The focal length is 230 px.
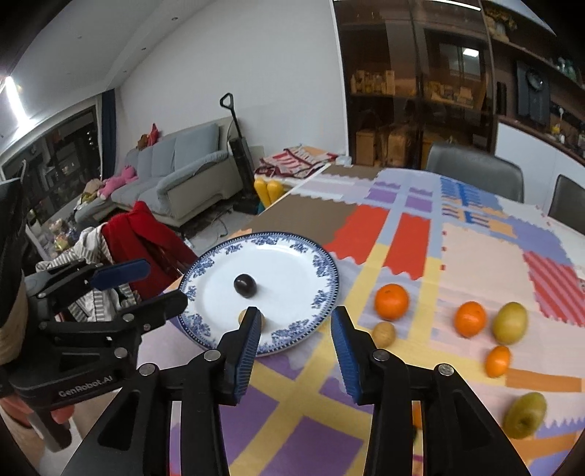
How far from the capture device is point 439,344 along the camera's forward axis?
0.194 metres

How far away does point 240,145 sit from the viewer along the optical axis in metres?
1.716

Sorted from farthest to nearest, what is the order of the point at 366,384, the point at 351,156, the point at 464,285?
the point at 351,156, the point at 464,285, the point at 366,384

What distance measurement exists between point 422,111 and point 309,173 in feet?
2.495

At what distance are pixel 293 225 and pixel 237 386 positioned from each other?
14.11 inches

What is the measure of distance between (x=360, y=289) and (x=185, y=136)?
100.15 inches

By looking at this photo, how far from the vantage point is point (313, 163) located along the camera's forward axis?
138.1 centimetres

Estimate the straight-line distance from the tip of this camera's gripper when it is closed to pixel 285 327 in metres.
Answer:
0.114

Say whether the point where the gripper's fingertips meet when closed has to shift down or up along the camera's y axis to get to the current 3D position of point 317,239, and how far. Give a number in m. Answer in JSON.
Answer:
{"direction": "up", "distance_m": 0.058}

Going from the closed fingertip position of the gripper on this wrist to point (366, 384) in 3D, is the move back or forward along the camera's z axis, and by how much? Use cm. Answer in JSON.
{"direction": "back", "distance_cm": 6.2}

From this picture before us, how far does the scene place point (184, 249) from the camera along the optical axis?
19.18 inches

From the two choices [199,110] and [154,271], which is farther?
[199,110]

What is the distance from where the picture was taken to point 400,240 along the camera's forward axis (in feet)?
1.128

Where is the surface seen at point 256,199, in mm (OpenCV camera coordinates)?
(-369, -494, 2041)

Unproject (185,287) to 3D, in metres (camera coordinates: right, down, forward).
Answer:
(-0.154, 0.050, 0.287)

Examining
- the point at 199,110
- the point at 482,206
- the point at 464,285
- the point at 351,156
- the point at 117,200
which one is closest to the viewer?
the point at 464,285

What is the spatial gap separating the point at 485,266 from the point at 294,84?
5.664 ft

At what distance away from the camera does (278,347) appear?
20.9cm

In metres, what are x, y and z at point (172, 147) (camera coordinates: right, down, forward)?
(-1.491, -1.266, 2.210)

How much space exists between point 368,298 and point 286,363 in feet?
0.407

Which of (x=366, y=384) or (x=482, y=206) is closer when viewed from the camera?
(x=366, y=384)

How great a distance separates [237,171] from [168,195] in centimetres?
78.8

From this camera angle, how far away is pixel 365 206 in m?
0.440

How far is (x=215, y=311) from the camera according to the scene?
264mm

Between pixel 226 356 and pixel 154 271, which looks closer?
pixel 226 356

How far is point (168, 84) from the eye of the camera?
1873mm

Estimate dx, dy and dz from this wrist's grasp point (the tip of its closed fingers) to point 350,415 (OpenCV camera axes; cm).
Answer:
(4.7, 10.8, 2.9)
